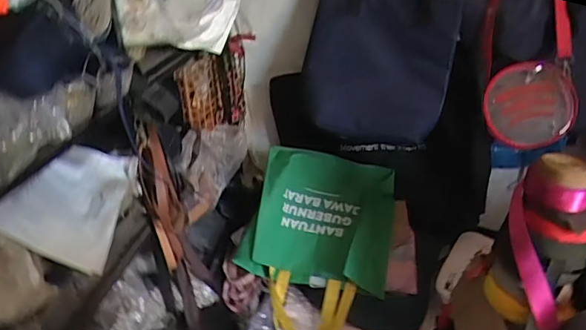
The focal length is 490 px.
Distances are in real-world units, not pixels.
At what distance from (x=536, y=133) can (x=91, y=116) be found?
99.6cm

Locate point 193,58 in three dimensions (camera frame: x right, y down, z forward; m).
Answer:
(-0.220, -0.237, 1.097)

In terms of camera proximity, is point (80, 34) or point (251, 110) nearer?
point (80, 34)

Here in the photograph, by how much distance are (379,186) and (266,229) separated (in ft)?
1.147

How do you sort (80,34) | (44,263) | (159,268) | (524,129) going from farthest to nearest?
(524,129) → (159,268) → (44,263) → (80,34)

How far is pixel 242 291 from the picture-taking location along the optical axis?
135.7 centimetres

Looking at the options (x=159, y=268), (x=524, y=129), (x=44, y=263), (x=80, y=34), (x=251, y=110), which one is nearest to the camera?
(x=80, y=34)

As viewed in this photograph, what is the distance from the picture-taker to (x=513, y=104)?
1.197 meters

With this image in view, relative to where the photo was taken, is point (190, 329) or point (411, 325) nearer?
point (190, 329)

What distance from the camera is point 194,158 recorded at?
3.442 feet

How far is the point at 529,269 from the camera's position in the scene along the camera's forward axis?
0.874m

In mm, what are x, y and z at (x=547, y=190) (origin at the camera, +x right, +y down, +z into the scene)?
(448, 46, 863)

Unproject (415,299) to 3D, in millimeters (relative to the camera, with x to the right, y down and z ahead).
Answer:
(328, 363, 1318)

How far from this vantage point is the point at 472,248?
4.646ft

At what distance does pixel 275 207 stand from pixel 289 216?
0.047m

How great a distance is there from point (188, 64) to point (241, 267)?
0.532 m

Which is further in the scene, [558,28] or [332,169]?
[332,169]

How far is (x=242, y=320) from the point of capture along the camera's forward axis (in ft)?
4.617

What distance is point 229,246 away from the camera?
4.354ft

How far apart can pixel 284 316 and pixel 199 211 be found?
425 mm

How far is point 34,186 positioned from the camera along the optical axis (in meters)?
0.752

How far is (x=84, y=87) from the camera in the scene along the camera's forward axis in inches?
27.42

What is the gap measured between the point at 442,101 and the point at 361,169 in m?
0.284
